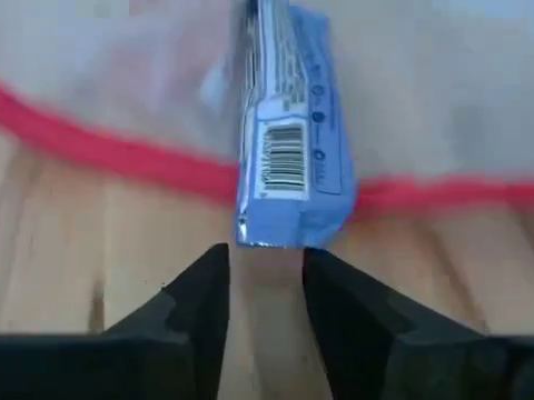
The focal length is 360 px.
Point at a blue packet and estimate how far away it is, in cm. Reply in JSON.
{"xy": [296, 181], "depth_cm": 9.6}
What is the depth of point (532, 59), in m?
0.153
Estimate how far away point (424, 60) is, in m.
0.156
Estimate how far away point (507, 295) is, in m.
0.108
